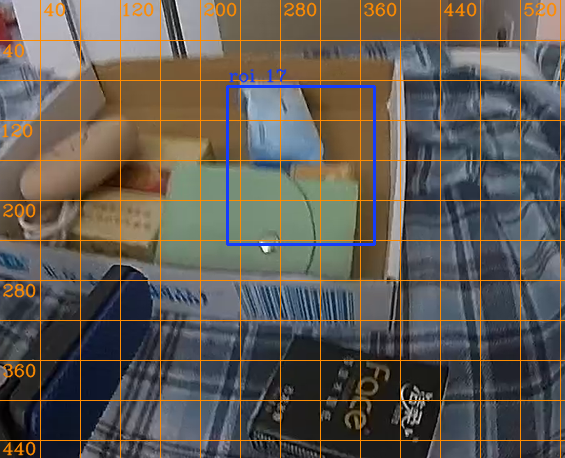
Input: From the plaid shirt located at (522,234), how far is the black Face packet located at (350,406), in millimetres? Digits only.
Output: 136
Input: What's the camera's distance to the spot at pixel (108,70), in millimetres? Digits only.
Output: 361
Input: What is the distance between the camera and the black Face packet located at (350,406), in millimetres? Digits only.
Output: 173
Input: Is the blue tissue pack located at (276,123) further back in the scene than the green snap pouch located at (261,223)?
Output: yep
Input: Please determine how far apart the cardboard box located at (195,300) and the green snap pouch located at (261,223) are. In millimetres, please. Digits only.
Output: 48
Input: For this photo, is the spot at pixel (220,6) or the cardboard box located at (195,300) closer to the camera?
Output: cardboard box located at (195,300)
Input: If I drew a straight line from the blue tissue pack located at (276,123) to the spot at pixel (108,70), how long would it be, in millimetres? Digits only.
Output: 165
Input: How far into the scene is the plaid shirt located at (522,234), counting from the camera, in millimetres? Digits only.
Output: 242
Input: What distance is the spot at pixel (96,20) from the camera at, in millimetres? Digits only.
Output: 1579
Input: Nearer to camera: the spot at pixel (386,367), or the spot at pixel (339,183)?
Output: spot at pixel (386,367)
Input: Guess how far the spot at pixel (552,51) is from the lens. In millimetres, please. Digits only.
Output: 358
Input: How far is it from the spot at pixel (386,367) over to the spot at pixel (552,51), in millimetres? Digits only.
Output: 325
